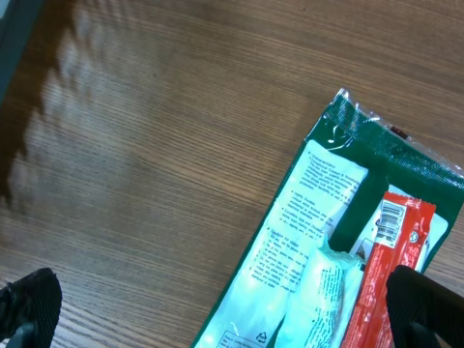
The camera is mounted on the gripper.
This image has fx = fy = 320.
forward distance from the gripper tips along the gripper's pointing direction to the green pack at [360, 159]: 6.3 inches
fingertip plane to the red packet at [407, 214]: 4.5 inches
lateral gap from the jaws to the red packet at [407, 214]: 5.1 inches right
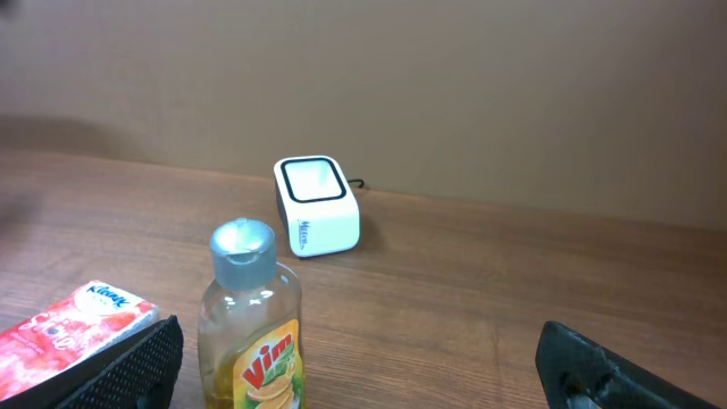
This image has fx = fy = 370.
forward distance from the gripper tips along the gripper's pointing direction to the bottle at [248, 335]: 2.8 inches
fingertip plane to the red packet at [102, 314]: 3.3 inches
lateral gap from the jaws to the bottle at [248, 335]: 2.3 inches left
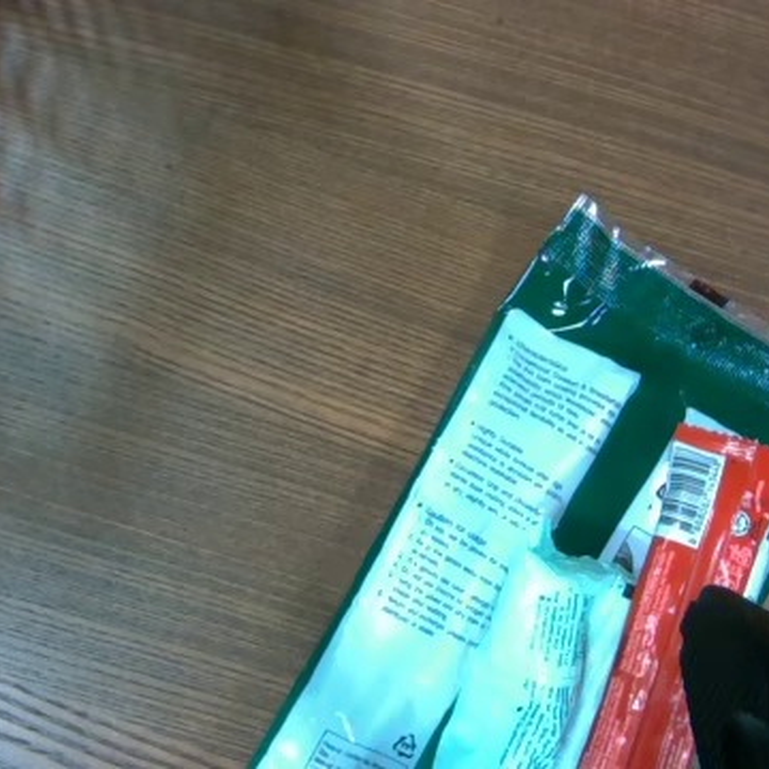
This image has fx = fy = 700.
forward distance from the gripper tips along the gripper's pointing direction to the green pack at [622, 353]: 6.3 inches
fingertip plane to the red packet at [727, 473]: 4.5 inches
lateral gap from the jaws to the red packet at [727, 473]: 5.1 inches right
